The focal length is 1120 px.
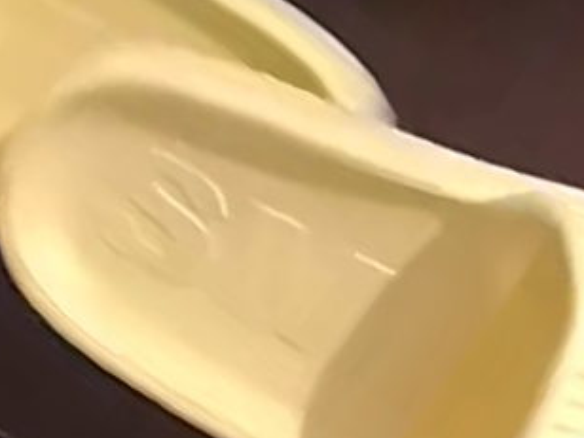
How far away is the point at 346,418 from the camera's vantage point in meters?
0.276

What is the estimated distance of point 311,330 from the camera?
0.930 ft

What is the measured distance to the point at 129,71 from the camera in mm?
277

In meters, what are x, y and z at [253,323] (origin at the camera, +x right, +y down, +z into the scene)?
(-0.009, 0.027, 0.288)

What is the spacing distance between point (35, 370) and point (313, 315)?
0.167 m

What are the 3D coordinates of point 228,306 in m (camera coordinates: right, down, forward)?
(-0.016, 0.022, 0.289)

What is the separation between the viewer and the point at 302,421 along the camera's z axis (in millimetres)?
283

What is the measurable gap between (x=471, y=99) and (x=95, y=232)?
181mm

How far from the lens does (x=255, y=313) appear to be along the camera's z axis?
11.32 inches

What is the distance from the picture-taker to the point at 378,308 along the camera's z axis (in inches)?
10.81

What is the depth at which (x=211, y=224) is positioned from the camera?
285mm

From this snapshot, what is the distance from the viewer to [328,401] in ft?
0.919

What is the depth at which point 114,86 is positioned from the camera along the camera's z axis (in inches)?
10.93

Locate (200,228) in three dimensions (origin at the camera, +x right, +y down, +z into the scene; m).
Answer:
(-0.022, 0.003, 0.285)
